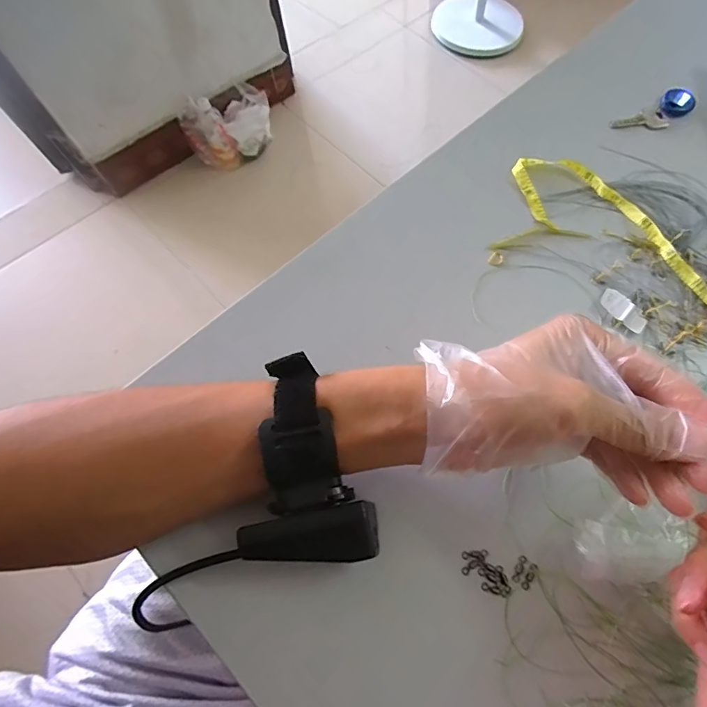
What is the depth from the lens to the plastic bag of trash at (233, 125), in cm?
115.7
